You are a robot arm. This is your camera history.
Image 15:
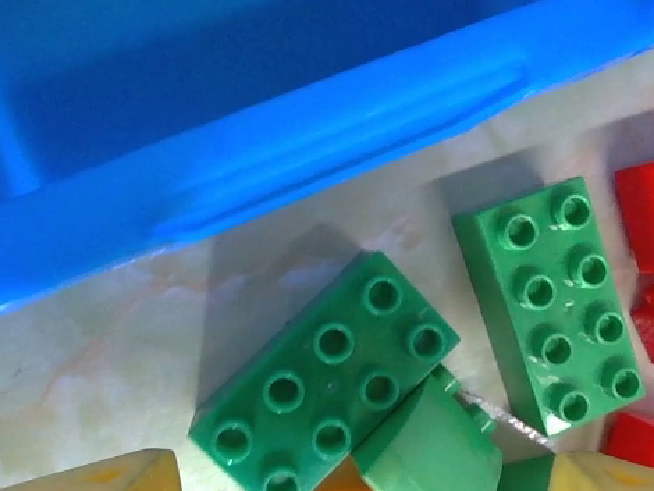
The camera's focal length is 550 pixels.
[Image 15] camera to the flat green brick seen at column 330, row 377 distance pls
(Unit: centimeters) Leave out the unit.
12.8
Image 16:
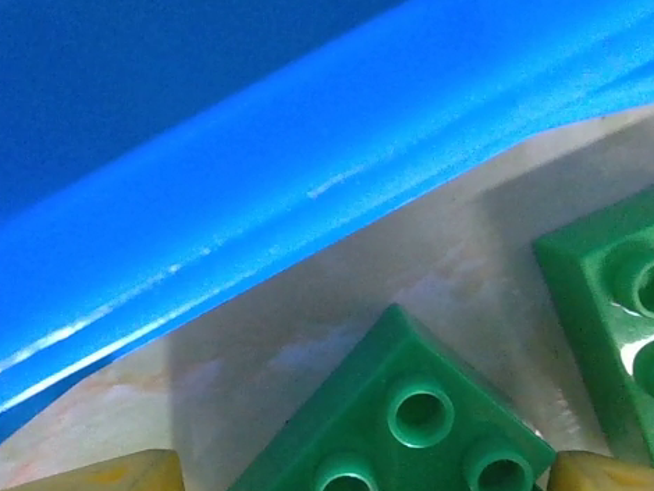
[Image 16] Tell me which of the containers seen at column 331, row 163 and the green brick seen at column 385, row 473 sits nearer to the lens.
containers
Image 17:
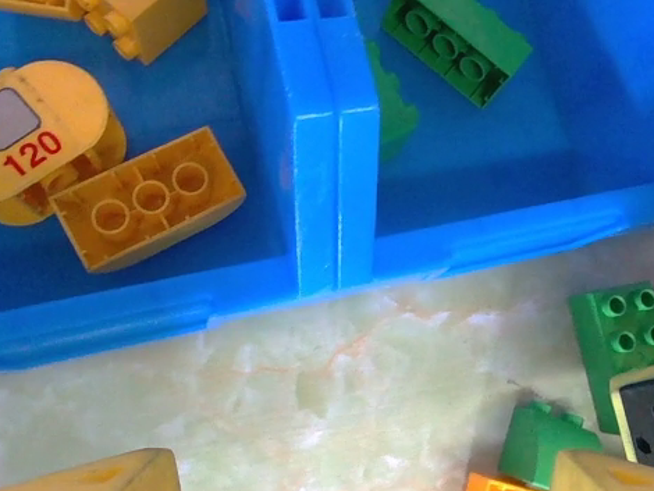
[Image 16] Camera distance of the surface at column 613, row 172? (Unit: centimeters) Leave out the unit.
9.4
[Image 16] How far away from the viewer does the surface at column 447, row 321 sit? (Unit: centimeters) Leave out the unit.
9.7
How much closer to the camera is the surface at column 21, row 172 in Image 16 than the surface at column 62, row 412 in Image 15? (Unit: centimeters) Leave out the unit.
5.1
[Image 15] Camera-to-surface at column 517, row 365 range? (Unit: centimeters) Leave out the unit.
14.3
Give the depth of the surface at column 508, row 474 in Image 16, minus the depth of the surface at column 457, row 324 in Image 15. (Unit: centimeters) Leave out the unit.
-7.5
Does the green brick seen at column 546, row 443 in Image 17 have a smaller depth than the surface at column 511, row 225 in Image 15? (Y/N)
N
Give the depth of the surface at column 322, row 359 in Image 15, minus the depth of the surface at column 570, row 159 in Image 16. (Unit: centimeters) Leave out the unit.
3.4
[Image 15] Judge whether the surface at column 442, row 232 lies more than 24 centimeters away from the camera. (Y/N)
N
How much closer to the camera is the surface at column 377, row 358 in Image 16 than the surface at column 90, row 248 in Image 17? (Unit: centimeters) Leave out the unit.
12.1
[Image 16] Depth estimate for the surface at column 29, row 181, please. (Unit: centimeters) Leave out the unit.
9.0
